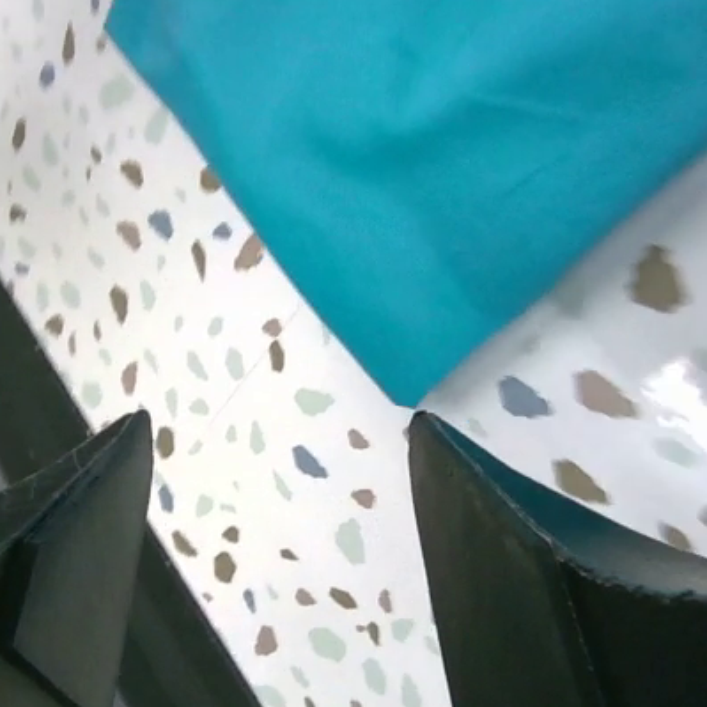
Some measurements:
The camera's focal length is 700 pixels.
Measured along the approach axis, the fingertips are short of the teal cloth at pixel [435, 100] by 10.3 centimetres.
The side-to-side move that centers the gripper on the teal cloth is 4.5 centimetres right.
